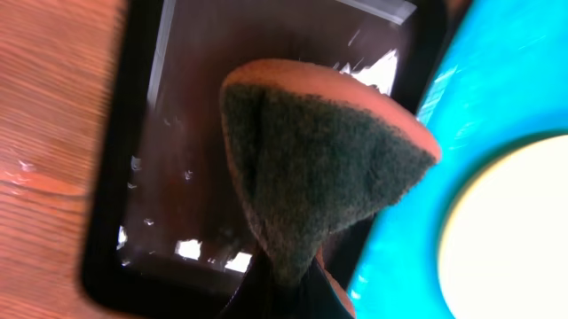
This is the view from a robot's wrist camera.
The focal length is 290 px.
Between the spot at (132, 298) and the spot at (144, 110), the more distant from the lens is the spot at (132, 298).
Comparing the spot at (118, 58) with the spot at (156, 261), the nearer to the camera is the spot at (118, 58).
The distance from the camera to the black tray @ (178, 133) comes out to 0.215 meters.
